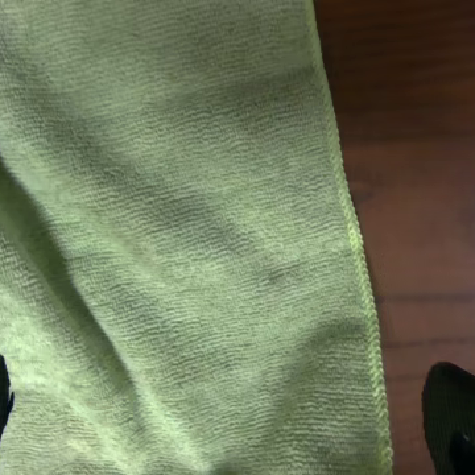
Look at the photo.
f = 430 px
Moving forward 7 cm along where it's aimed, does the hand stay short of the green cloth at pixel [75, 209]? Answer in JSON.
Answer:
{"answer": true}
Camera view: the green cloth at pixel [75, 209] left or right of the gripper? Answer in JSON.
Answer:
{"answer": "left"}
